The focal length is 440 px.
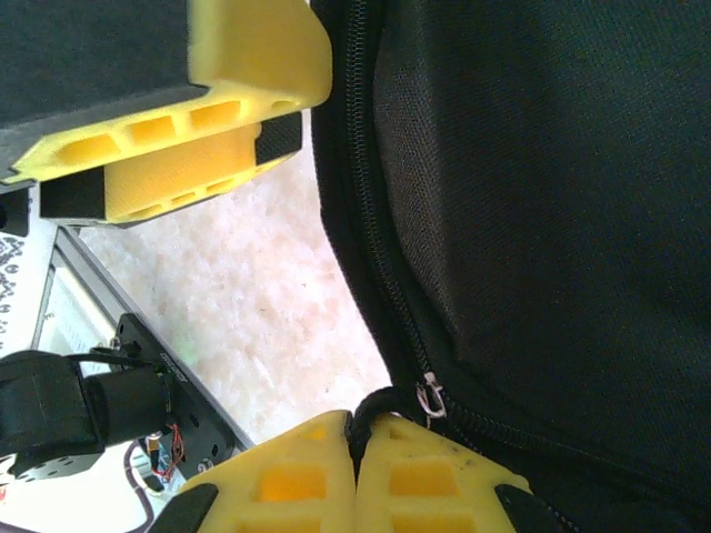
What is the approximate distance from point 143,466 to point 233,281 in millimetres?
228

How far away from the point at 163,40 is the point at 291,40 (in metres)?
0.026

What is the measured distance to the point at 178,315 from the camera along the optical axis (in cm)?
40.5

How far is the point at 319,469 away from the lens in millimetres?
69

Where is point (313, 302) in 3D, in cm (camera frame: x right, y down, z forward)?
(-2.9, 2.2, 30.5)

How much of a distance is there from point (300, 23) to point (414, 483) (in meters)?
0.086

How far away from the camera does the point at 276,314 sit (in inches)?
12.88

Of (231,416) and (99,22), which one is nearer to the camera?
(99,22)

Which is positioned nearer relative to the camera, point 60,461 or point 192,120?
point 192,120

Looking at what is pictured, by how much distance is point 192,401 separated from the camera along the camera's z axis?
0.376 meters

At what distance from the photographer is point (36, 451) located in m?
0.288

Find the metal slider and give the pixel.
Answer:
(429, 394)

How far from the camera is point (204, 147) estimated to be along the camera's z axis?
0.126 meters

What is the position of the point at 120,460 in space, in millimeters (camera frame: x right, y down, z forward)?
(-253, 203, 465)

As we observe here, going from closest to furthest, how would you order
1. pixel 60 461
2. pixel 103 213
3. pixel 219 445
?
pixel 103 213, pixel 60 461, pixel 219 445

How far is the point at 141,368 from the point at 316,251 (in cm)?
21.6

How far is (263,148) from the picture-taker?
132 millimetres

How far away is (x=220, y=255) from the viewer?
0.368m
